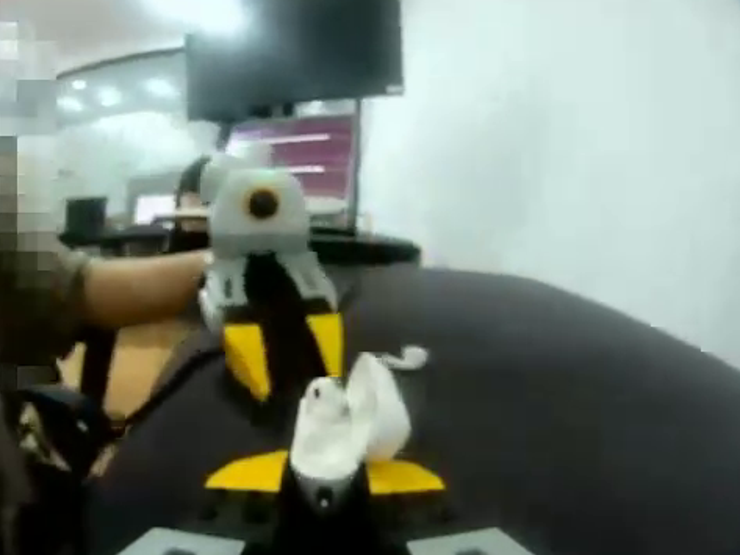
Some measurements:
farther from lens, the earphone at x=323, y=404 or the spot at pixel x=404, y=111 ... spot at pixel x=404, y=111
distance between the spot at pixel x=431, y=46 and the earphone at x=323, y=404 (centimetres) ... 154.3
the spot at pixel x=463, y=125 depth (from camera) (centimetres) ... 104.9
